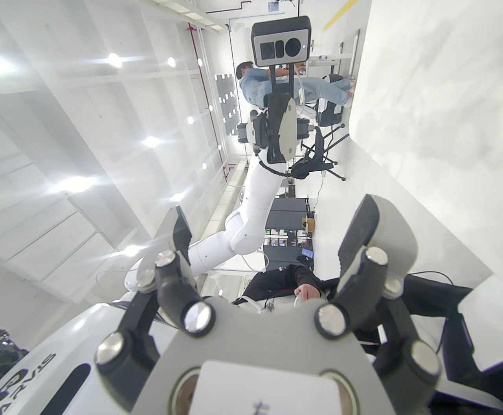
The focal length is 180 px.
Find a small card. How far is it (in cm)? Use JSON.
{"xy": [228, 388], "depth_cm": 4.4}
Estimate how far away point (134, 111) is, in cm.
380.5
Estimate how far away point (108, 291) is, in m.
3.55
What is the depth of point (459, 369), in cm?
45.9
